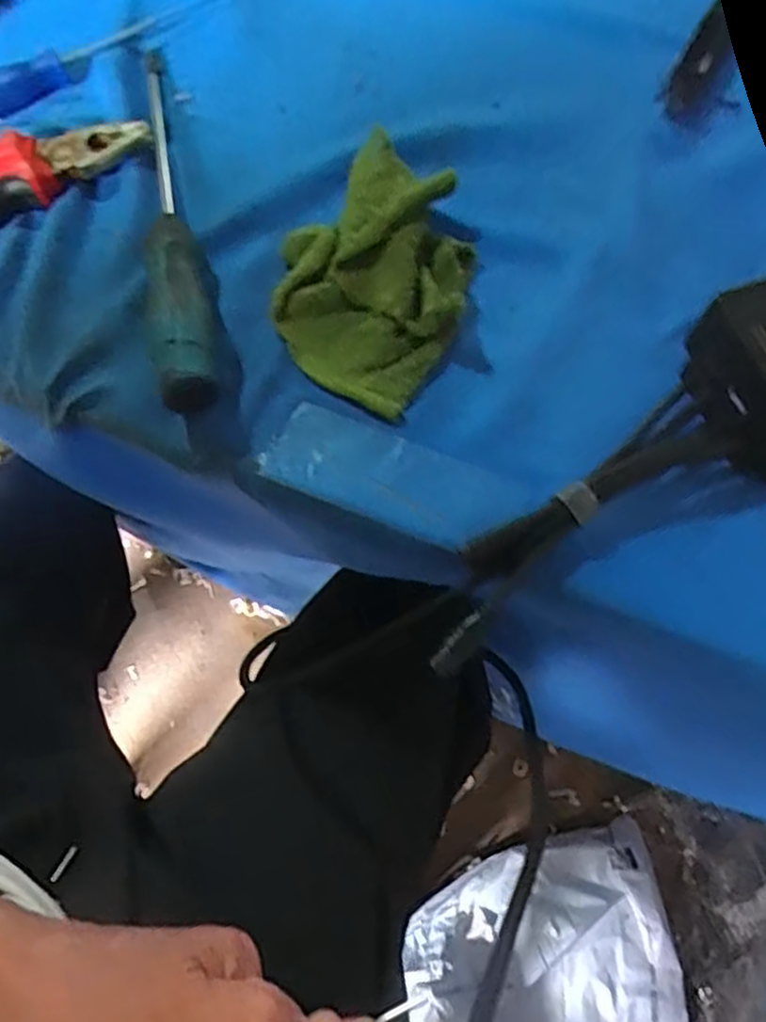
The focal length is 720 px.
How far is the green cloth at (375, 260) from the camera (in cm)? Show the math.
Opposite edges: (451, 169), (323, 389)
Physical size across the line of sight: about 12.3 cm
Size in pixels = sqrt((451 - 323)^2 + (389 - 169)^2) = 255 px
Distance = focal length * physical size / size in pixels = 720 * 12.3 / 255 = 34.7 cm
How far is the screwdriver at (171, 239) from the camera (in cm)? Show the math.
Opposite edges: (158, 54), (176, 412)
Physical size across the line of sight: about 17.8 cm
Size in pixels = sqrt((176 - 158)^2 + (412 - 54)^2) = 358 px
Distance = focal length * physical size / size in pixels = 720 * 17.8 / 358 = 35.8 cm
